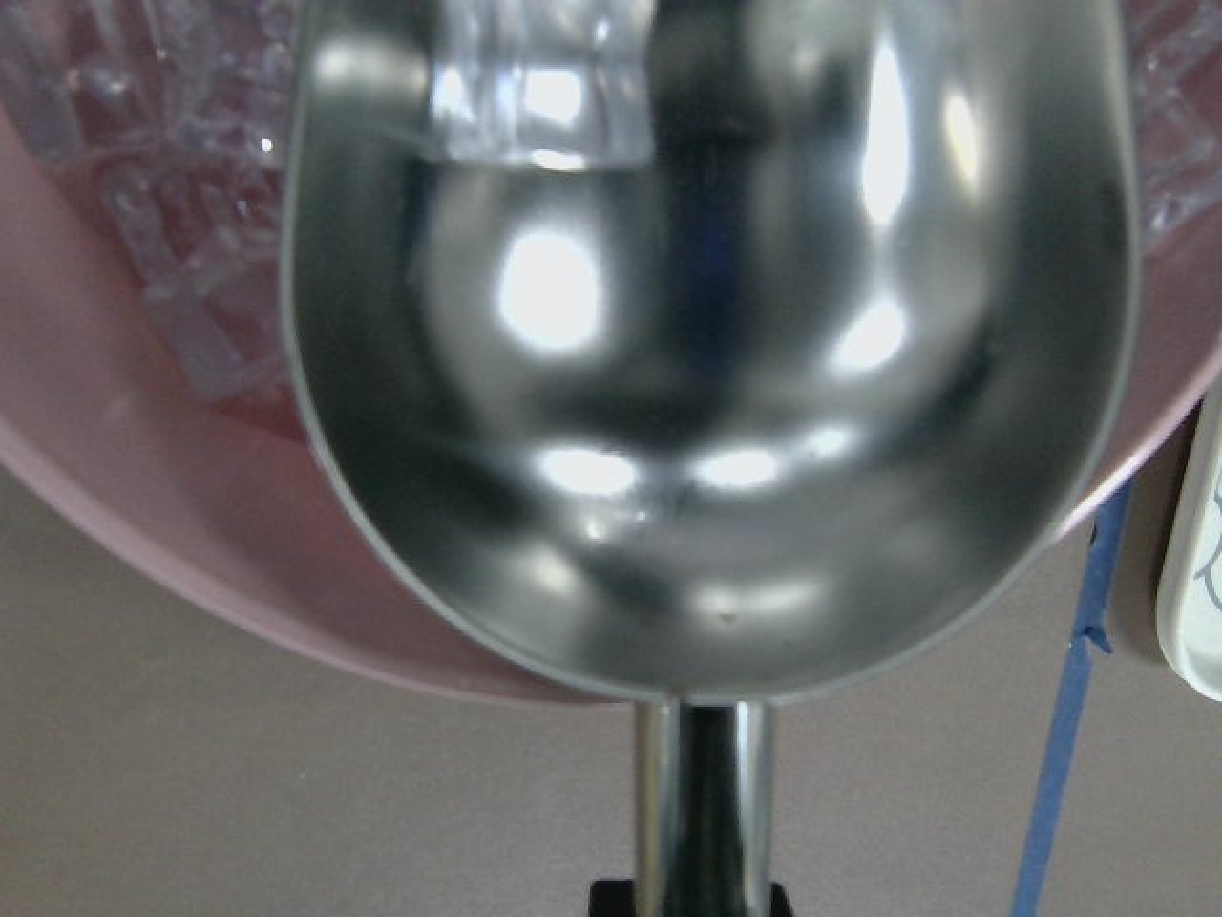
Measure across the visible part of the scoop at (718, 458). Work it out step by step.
Physical span ~ 8.8 cm
Edge pixels: (321, 458), (1095, 458)
Span in the image = 1095 - 321 = 774 px
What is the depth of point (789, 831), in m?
0.255
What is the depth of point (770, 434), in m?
0.111
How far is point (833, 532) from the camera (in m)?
0.109
